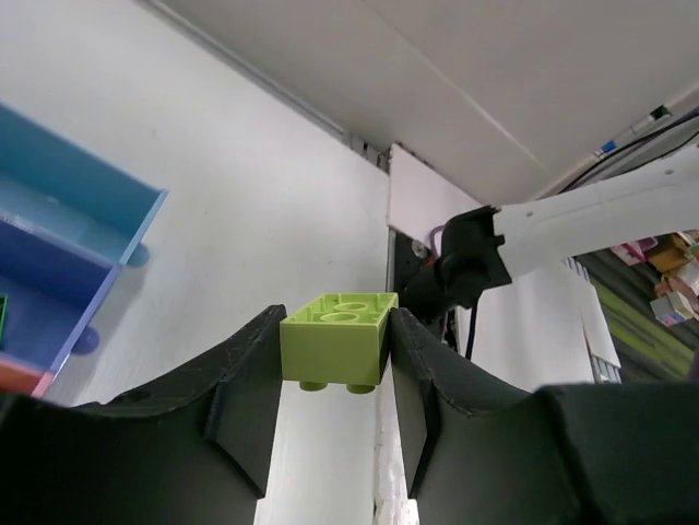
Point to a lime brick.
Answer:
(339, 337)

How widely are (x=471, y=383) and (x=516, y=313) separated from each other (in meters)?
0.673

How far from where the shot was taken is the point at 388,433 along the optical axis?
42.9 centimetres

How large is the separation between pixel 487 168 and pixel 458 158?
6.0 cm

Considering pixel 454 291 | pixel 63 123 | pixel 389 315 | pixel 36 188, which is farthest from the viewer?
pixel 454 291

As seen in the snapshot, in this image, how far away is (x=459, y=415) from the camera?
5.5cm

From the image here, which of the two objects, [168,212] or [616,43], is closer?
[168,212]

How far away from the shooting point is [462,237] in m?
0.455

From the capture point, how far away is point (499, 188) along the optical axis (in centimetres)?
78.0

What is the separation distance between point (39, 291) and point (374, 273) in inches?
13.51

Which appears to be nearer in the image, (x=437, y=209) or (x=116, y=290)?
(x=116, y=290)

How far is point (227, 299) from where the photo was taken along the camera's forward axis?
15.40 inches

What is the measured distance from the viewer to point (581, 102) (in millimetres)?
649

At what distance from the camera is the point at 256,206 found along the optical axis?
0.467m

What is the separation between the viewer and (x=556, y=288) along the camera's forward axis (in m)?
0.858

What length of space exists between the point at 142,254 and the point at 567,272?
877mm

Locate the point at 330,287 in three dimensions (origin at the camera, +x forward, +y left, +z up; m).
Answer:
(0.478, 0.025, -0.021)

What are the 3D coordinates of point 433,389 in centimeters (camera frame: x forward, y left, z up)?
(7.7, -1.5, -2.2)
